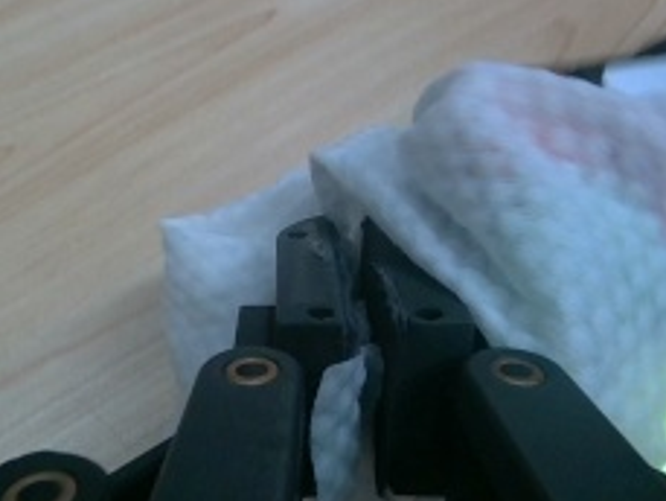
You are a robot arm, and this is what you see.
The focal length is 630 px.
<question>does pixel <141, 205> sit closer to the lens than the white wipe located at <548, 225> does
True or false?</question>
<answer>False</answer>
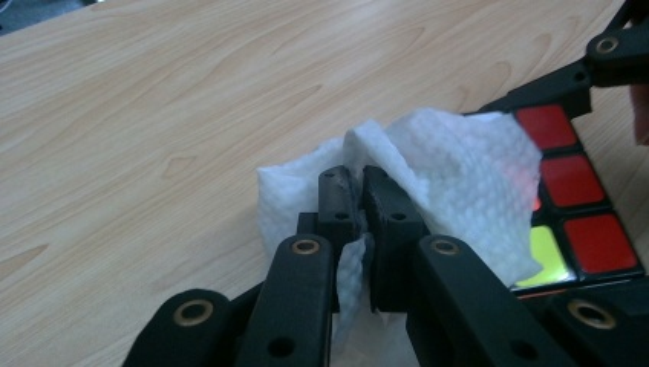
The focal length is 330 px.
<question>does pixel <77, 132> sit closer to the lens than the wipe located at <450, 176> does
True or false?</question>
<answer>False</answer>
